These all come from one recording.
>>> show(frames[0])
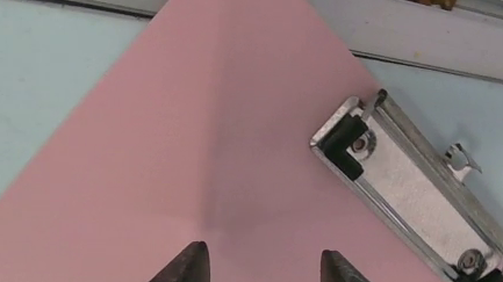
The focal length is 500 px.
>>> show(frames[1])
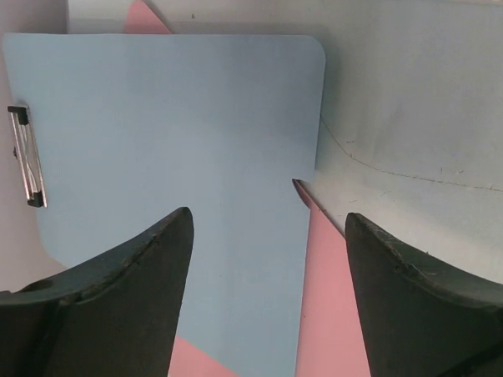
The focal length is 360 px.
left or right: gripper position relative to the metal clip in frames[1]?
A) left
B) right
B) right

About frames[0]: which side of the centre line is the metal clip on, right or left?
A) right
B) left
A) right

